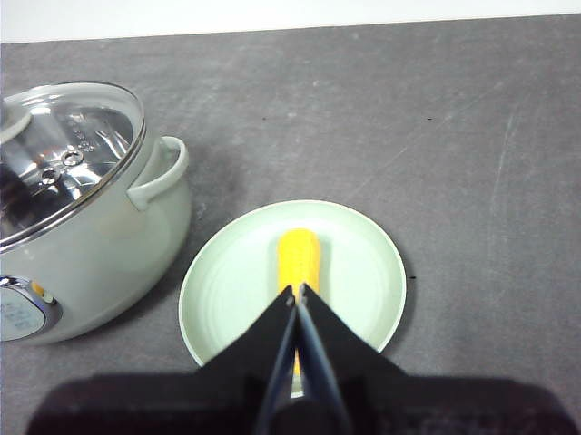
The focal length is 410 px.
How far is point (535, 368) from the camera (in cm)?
30.6
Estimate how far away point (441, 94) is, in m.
0.56
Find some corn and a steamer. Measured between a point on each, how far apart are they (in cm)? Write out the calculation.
Corn: at (300, 256), depth: about 36.0 cm
Steamer: at (136, 235), depth: about 34.7 cm
Gap in the image plane: about 13.9 cm
Depth gap = 36.0 - 34.7 = 1.3 cm
Straight-line distance = sqrt(gap in the image plane^2 + depth gap^2) = sqrt(13.9^2 + 1.3^2) = 14.0 cm
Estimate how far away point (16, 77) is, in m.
0.83
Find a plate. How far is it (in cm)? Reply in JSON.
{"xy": [363, 273], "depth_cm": 37.9}
